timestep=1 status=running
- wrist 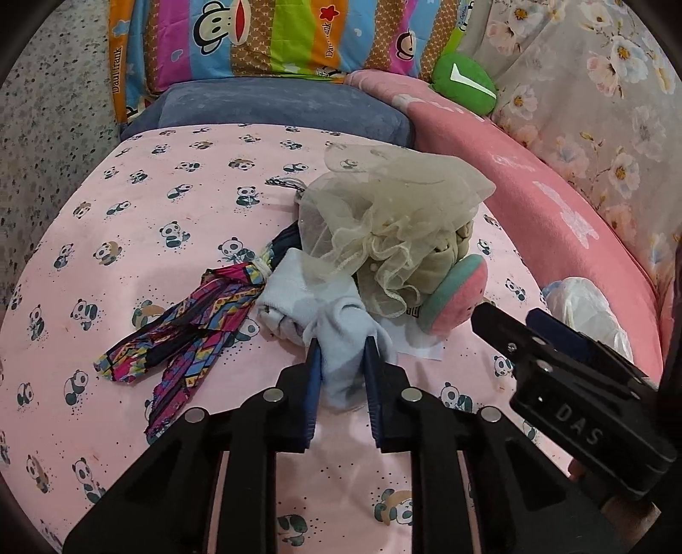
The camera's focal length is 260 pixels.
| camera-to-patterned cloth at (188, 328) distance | 14.7 centimetres |
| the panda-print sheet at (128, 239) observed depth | 19.2 centimetres |
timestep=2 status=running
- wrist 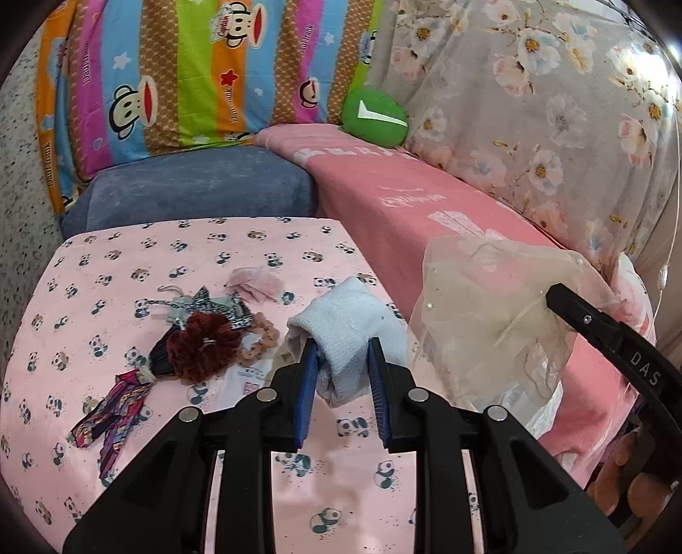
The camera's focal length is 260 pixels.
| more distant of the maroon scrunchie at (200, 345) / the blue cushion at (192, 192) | the blue cushion |
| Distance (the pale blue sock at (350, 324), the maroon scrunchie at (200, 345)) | 19.9 centimetres |
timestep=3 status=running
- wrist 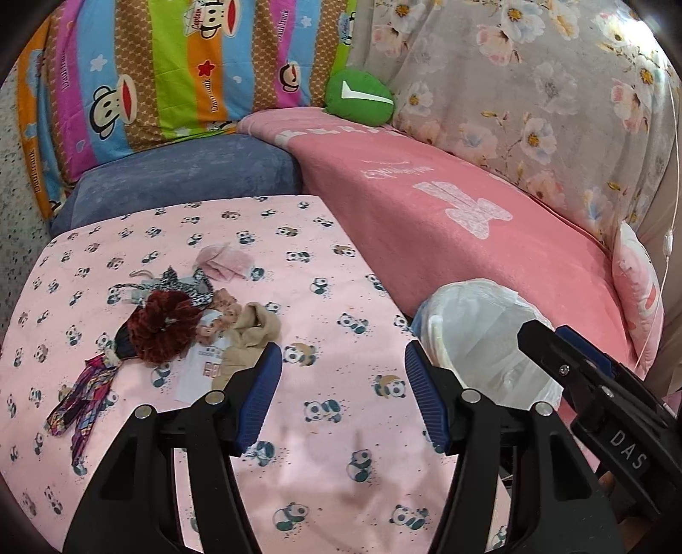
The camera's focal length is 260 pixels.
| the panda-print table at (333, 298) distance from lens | 33.8 centimetres |
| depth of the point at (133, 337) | 19.7 centimetres |
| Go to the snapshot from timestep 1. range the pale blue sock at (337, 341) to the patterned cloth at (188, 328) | 10.4 centimetres |
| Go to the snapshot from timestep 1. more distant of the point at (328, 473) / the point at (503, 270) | the point at (503, 270) |
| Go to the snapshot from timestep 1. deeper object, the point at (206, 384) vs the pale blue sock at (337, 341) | the point at (206, 384) |
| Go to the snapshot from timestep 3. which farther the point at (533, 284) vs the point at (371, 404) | the point at (533, 284) |
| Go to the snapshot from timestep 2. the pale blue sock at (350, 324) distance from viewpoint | 12.6 centimetres |
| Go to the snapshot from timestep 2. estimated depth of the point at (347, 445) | 23.3 centimetres |
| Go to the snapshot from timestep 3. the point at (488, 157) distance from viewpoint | 89.2 centimetres |
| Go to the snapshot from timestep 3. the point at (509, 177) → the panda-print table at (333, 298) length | 98.3 centimetres |
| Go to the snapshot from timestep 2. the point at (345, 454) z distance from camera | 22.6 centimetres |
